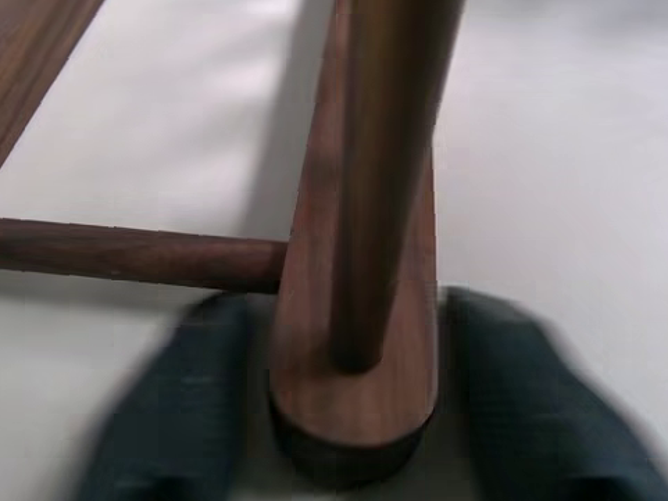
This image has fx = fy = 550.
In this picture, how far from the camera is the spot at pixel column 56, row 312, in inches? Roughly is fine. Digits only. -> 4
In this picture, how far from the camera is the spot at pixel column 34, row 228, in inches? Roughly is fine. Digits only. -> 4
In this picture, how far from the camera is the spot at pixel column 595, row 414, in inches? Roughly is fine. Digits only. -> 3
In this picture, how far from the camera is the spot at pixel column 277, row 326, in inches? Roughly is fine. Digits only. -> 3
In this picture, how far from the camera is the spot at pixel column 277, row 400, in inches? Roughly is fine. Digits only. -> 3
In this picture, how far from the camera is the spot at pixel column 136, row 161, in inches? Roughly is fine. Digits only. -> 5
